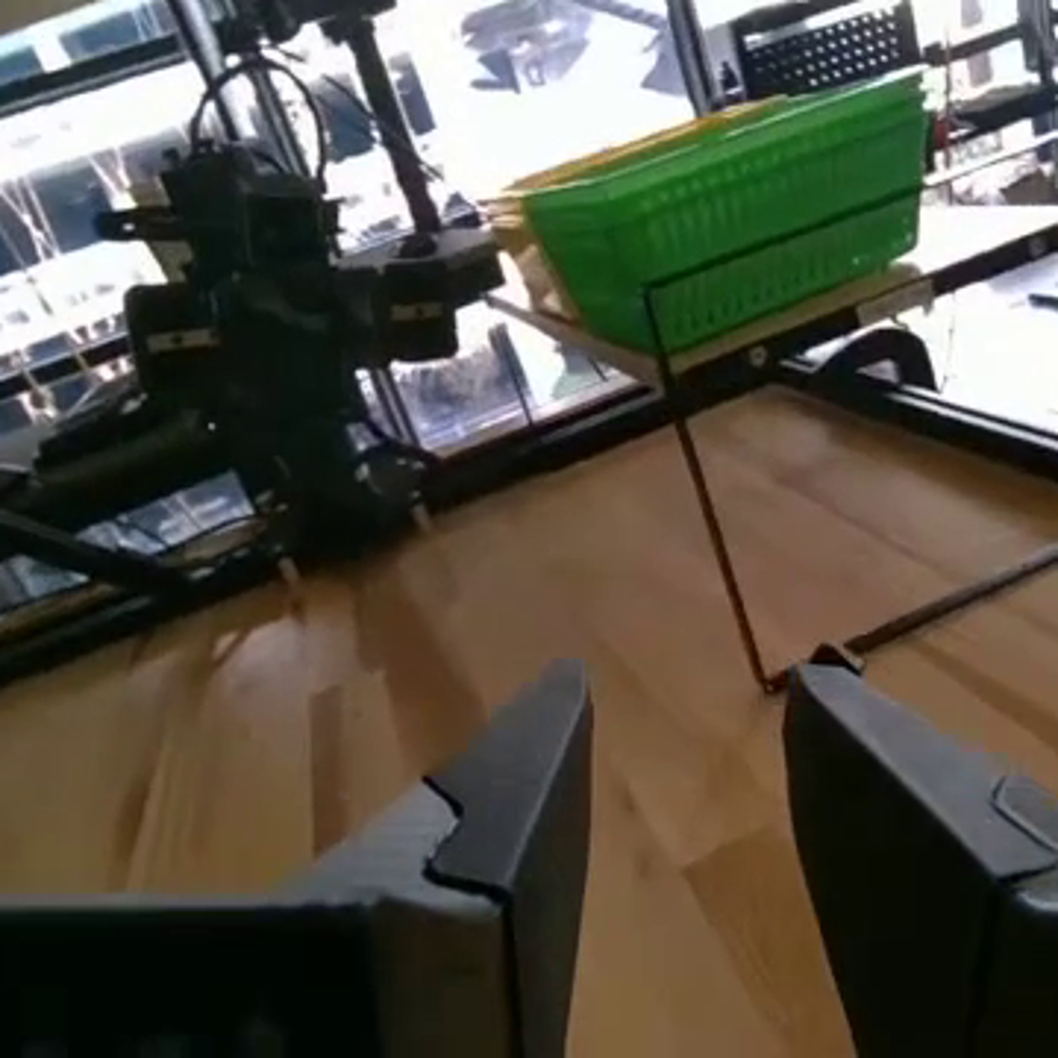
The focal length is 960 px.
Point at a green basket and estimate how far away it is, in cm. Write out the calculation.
Location: (659, 221)
Opposite edges: (716, 127), (778, 307)
Size in pixels = sqrt((778 - 716)**2 + (307 - 127)**2) = 190 px
Physical size ~ 7.1 cm
Depth = focal length * physical size / size in pixels = 960 * 7.1 / 190 = 35.9 cm
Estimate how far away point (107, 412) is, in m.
1.111
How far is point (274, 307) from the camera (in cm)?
56.8
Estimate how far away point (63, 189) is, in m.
2.882
